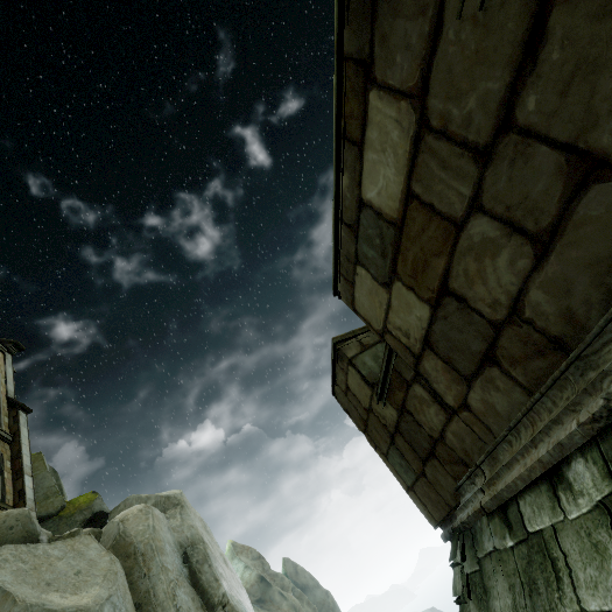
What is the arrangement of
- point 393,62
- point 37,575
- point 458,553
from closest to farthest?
1. point 393,62
2. point 458,553
3. point 37,575

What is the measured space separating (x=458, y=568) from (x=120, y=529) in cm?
1464

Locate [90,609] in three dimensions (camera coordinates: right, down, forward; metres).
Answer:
(-5.34, 7.43, 9.25)

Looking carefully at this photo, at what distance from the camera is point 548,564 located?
1.99 metres

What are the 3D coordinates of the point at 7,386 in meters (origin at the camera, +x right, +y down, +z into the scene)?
(-16.33, 4.34, 19.52)

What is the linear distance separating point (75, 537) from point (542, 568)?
47.7 feet

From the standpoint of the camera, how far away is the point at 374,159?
2302 mm

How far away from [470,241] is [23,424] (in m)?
23.3

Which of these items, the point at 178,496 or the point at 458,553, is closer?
the point at 458,553

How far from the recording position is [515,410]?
232cm

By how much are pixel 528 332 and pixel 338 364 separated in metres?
2.82

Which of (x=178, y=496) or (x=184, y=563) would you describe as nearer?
(x=184, y=563)

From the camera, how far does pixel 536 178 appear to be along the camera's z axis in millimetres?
1541

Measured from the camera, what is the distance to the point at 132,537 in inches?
534

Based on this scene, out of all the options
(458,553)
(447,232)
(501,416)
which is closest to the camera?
(447,232)

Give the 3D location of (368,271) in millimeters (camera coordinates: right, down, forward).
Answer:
(493, -292, 3007)

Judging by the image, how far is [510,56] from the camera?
1395mm

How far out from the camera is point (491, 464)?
108 inches

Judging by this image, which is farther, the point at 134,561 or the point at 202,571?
the point at 202,571

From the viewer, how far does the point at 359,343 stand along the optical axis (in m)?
4.45

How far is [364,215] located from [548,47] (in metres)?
1.47

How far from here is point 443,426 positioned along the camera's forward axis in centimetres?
314

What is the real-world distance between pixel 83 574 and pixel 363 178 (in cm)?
1373
